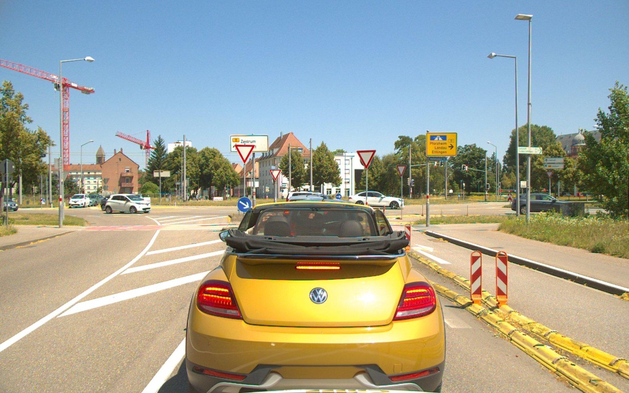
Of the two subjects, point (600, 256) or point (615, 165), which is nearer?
point (600, 256)

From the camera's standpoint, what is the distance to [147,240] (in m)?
18.8

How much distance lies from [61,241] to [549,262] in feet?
54.1

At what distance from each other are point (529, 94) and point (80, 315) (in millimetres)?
18767

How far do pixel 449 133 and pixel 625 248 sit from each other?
14045 mm

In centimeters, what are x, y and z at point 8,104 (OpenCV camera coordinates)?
(-2034, -550, 3454)

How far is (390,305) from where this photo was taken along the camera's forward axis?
3.27 meters

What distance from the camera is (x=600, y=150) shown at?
24.8 m

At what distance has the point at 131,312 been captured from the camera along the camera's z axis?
22.8 ft

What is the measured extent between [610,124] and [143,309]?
75.3 ft

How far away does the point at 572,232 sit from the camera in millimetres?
15959

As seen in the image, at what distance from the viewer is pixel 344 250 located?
3626 millimetres

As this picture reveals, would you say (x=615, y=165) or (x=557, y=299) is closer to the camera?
(x=557, y=299)

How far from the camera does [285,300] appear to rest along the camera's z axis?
325 centimetres

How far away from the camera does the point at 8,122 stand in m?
35.5

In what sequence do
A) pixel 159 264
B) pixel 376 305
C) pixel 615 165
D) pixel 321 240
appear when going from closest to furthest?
pixel 376 305, pixel 321 240, pixel 159 264, pixel 615 165

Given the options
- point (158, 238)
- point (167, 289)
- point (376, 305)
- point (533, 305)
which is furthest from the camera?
point (158, 238)

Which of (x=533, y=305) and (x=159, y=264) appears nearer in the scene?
(x=533, y=305)

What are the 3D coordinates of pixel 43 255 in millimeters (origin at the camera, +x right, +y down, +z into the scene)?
(-7820, 1667, 14961)

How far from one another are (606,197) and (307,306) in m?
23.9

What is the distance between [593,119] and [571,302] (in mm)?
18783

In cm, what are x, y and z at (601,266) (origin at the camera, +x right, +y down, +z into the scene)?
(573, 141, 1074)

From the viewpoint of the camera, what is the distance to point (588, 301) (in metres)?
7.82
